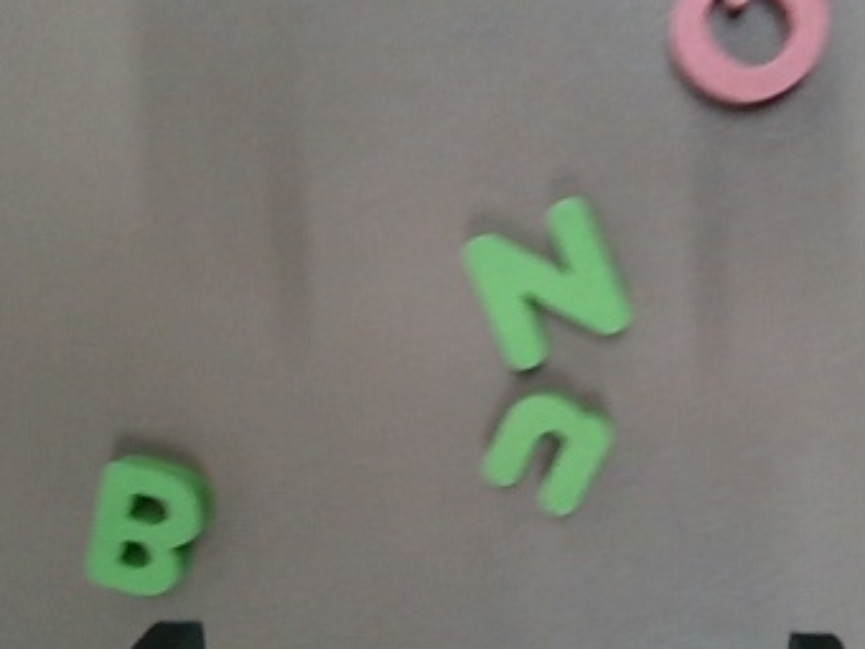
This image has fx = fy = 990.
depth reading for the smaller green letter at 153,500: 24.0 centimeters
width across the smaller green letter at 153,500: 2.5 centimeters
